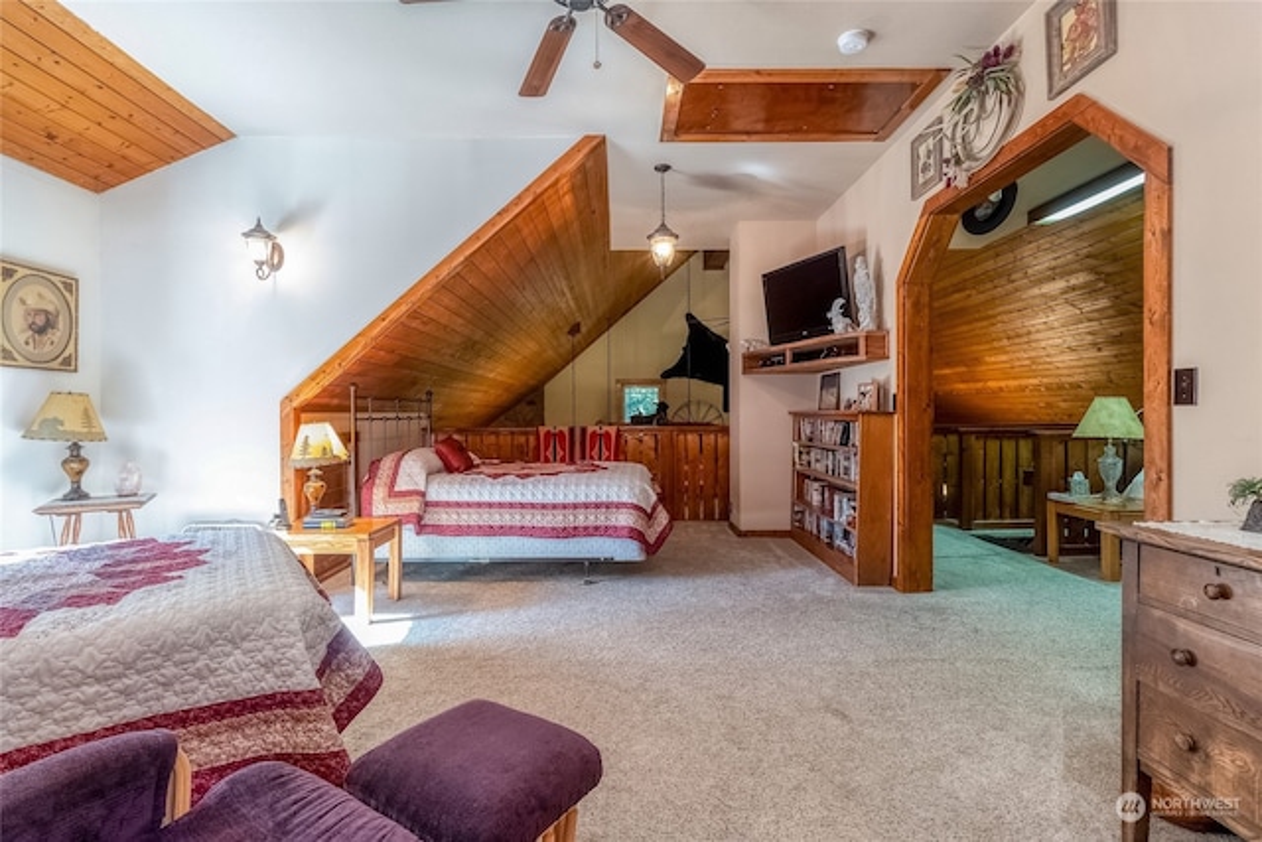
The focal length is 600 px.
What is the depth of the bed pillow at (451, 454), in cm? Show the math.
Edge pixels: (443, 437), (464, 472)
Physical size ~ 32.3 cm
Apparent size = sqrt((464 - 443)**2 + (472 - 437)**2) = 41 px
Depth = focal length * physical size / apparent size = 600 * 32.3 / 41 = 472.7 cm
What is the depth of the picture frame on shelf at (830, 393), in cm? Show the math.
Edge pixels: (830, 372), (829, 410)
Physical size ~ 32.0 cm
Apparent size = sqrt((830 - 829)**2 + (410 - 372)**2) = 38 px
Depth = focal length * physical size / apparent size = 600 * 32.0 / 38 = 505.3 cm
